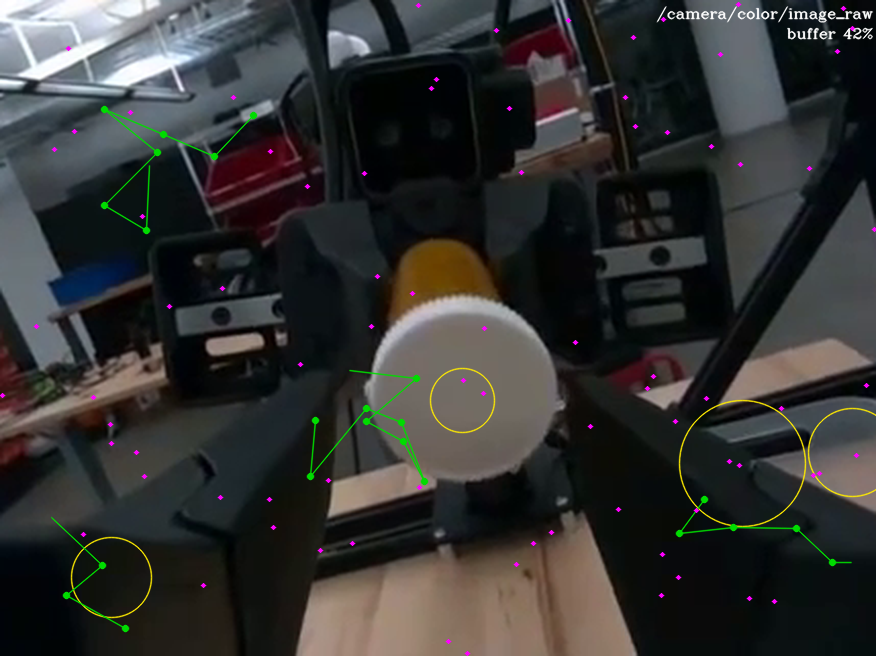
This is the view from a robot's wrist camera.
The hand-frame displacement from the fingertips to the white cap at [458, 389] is 0.3 cm left, 1.2 cm up and 1.6 cm back.
